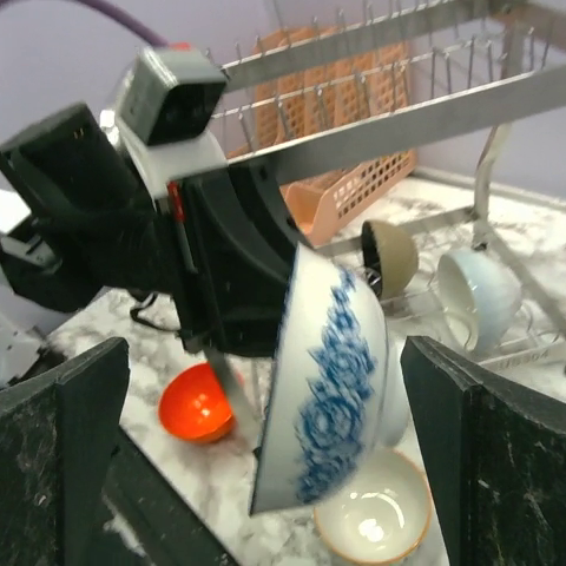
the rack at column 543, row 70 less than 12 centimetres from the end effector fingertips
no
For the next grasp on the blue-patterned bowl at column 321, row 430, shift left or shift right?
Confirmed: right.
